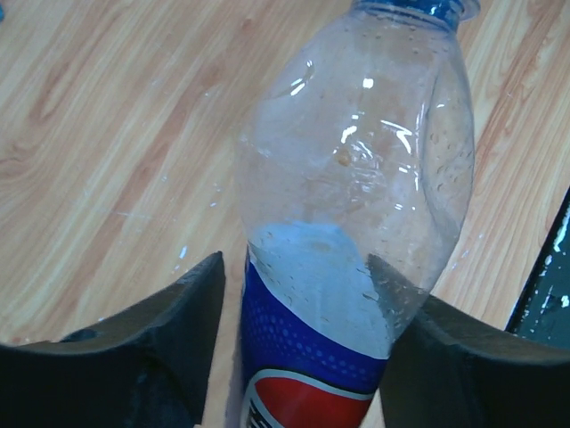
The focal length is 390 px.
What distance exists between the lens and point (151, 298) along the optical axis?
0.324 ft

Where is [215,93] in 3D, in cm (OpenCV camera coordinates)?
(-5.1, -8.8, 28.4)

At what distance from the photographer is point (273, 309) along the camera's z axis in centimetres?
9.3

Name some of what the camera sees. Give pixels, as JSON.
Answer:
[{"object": "clear bottle", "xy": [355, 205]}]

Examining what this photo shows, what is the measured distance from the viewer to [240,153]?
0.900 ft

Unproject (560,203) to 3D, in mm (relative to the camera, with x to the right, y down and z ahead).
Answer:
(189, -7, 255)

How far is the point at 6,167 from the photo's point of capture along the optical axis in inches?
11.15

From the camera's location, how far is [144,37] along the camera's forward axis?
11.63 inches

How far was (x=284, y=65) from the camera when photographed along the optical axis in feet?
0.933

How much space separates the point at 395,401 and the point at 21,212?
0.283 metres

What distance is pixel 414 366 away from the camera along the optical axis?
0.285 feet

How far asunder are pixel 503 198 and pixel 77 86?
31.8 centimetres

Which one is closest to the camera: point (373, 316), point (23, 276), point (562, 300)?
point (373, 316)

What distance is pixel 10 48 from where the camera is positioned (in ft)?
0.987

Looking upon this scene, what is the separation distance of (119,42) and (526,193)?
12.45 inches

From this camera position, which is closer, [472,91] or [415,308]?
[415,308]

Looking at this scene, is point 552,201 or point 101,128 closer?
point 552,201

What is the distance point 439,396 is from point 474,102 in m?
0.253
